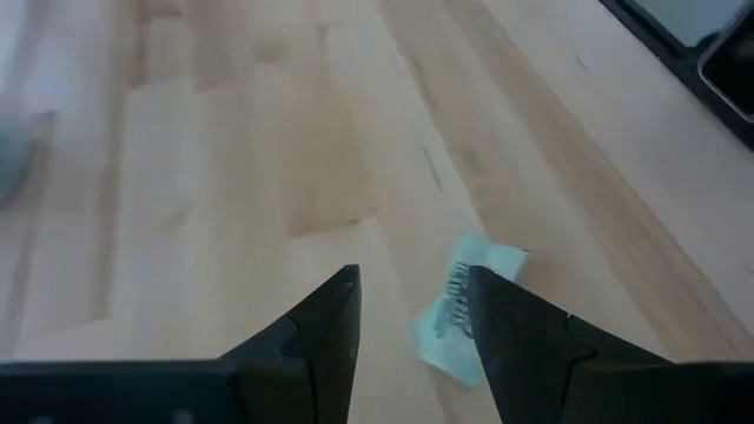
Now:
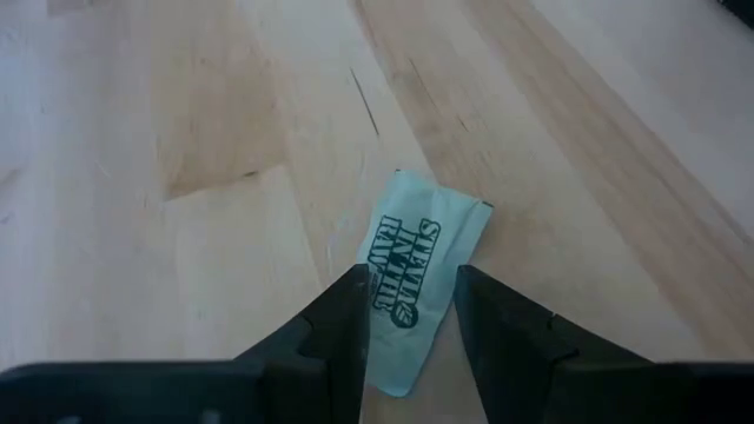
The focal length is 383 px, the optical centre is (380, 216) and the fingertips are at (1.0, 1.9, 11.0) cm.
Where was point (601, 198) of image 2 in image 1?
[606, 251]
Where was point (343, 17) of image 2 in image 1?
[413, 100]
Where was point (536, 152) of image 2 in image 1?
[559, 215]
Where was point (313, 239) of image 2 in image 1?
[403, 275]
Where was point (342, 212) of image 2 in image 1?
[423, 256]
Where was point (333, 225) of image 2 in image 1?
[415, 264]
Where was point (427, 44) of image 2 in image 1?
[476, 125]
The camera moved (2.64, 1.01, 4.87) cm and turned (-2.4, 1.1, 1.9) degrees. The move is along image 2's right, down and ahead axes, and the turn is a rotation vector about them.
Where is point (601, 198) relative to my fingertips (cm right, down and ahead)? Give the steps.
Same point in image 1: (606, 251)
Lens distortion: small
Without the rotation = (606, 251) rotated by (2.4, -1.1, -1.9) degrees = (596, 227)
Parallax in y = 227 - 198 = 29 px
Pixels from centre = 227 - 216 = 11 px
Depth = (focal length * move down - pixels from centre * move ahead) / parallax = (383 * 1.01 - 11 * 4.87) / 29 = (386.83 - 53.57) / 29 = 333.26 / 29 = 11.5 cm
Right of the camera = (x - centre x) * depth / focal length = (601 - 380) * 11.5 / 383 = 6.6 cm
Down from the camera = (y - centre y) * depth / focal length = (198 - 216) * 11.5 / 383 = -0.5 cm
From the fingertips = (right, down, depth) - fingertips = (6.6, -0.5, 11.5) - (1.0, 1.9, 11.0) = (5.6, -2.4, 0.5) cm
If I closed now, would that point be between the fingertips? no
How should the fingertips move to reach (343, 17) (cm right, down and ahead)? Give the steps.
Same point in image 1: (413, 100)
Lens distortion: small
Without the rotation = (413, 100) rotated by (2.4, -1.1, -1.9) degrees = (402, 81)
Parallax in y = 81 - 17 = 64 px
Pixels from centre = 81 - 216 = -135 px
Depth = (focal length * move down - pixels from centre * move ahead) / parallax = (383 * 1.01 - (-135) * 4.87) / 64 = (386.83 - (-657.45)) / 64 = 1044.28 / 64 = 16.3 cm
Right of the camera = (x - centre x) * depth / focal length = (343 - 380) * 16.3 / 383 = -1.6 cm
Down from the camera = (y - centre y) * depth / focal length = (17 - 216) * 16.3 / 383 = -8.5 cm
From the fingertips = (right, down, depth) - fingertips = (-1.6, -8.5, 16.3) - (1.0, 1.9, 11.0) = (-2.6, -10.4, 5.3) cm
If I closed now, would that point be between the fingertips? no
